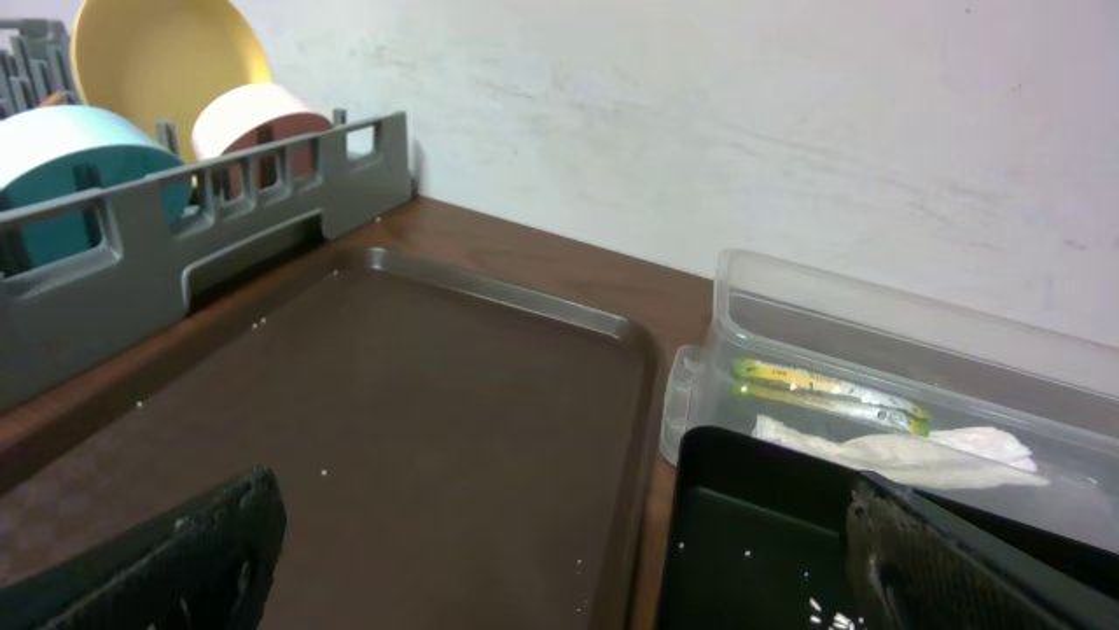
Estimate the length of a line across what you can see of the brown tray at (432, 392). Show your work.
Physical size ≈ 31.4 cm
Opposite edges: (88, 438), (649, 438)
Size in the image = 649 - 88 = 561 px
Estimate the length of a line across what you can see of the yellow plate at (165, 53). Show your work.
Physical size ≈ 16.8 cm
Opposite edges: (76, 80), (268, 80)
Size in the image = 268 - 76 = 192 px
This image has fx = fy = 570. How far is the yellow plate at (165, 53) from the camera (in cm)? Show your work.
Distance = focal length · physical size / size in the image = 570 · 16.8 / 192 = 49.9 cm
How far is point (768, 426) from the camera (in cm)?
34.8
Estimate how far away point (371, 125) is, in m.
0.547
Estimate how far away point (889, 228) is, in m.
0.531
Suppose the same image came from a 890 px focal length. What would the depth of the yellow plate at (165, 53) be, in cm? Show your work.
Distance = focal length · physical size / size in the image = 890 · 16.8 / 192 = 77.9 cm
